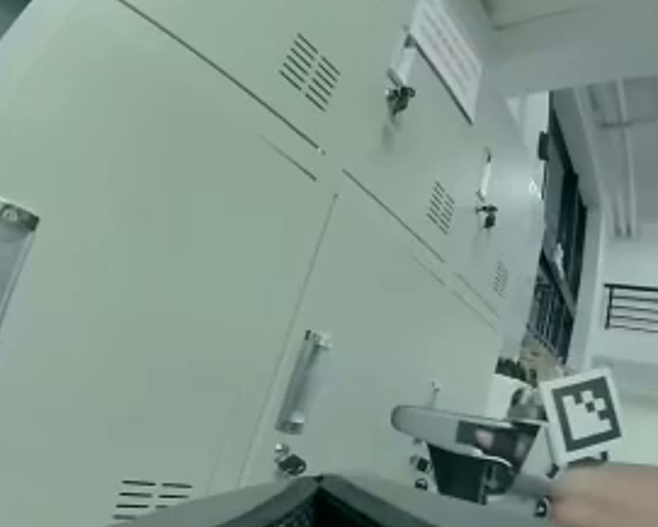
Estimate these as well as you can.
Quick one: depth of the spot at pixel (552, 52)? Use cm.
135.8 centimetres.
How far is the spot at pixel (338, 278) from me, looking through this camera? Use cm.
Somewhere near 40.8 centimetres.
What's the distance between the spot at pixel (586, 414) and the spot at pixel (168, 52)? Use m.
About 0.443 metres apart.
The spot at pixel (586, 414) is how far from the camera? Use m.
Close to 0.244 metres.
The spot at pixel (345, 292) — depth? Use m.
Maybe 0.417 metres.
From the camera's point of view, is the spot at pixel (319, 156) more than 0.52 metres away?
Nope.
